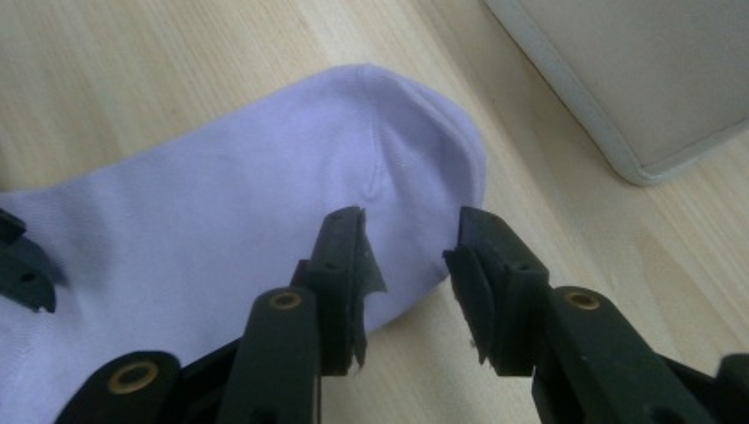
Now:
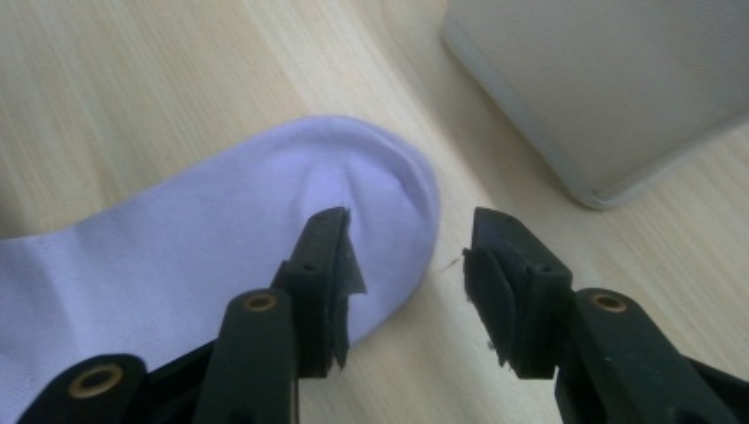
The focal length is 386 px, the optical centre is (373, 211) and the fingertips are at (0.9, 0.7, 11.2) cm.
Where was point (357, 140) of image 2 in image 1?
[393, 97]
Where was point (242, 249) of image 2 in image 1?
[264, 216]
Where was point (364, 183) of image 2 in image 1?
[400, 146]
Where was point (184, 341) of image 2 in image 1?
[198, 314]
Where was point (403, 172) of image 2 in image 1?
[443, 137]
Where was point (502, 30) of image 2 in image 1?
out of view
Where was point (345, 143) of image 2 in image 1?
[379, 100]
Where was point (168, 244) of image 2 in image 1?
[180, 207]
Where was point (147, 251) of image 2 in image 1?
[156, 214]
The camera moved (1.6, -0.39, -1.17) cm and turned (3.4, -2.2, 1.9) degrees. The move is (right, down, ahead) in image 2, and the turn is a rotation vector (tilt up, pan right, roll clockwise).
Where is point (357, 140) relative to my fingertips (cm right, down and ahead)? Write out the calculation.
In image 1: (393, 97)
Lens distortion: small
Corrected for the turn = (393, 97) rotated by (-3.4, 2.2, -1.9) degrees = (404, 120)
Shift in x = 404 - 357 = 47 px
Pixels from centre = 404 - 373 = 31 px
Depth = (focal length * move right - pixels from centre * move ahead) / shift = (386 * 1.6 - 31 * (-1.17)) / 47 = (617.6 - (-36.27)) / 47 = 653.87 / 47 = 13.9 cm
Right of the camera = (x - centre x) * depth / focal length = (357 - 373) * 13.9 / 386 = -0.6 cm
Down from the camera = (y - centre y) * depth / focal length = (140 - 211) * 13.9 / 386 = -2.6 cm
From the fingertips = (right, down, depth) - fingertips = (-0.6, -2.6, 13.9) - (0.9, 0.7, 11.2) = (-1.5, -3.3, 2.7) cm
Would closing now pinch that exact spot? no
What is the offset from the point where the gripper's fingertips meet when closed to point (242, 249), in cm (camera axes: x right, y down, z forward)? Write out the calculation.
In image 1: (264, 216)
Lens distortion: small
Corrected for the turn = (264, 216) rotated by (-3.4, 2.2, -1.9) degrees = (280, 242)
Shift in x = 280 - 242 = 38 px
Pixels from centre = 280 - 373 = -93 px
Depth = (focal length * move right - pixels from centre * move ahead) / shift = (386 * 1.6 - (-93) * (-1.17)) / 38 = (617.6 - 108.81) / 38 = 508.79 / 38 = 13.4 cm
Right of the camera = (x - centre x) * depth / focal length = (242 - 373) * 13.4 / 386 = -4.5 cm
Down from the camera = (y - centre y) * depth / focal length = (249 - 211) * 13.4 / 386 = 1.3 cm
From the fingertips = (right, down, depth) - fingertips = (-4.5, 1.3, 13.4) - (0.9, 0.7, 11.2) = (-5.4, 0.6, 2.2) cm
Would closing now pinch that exact spot? no
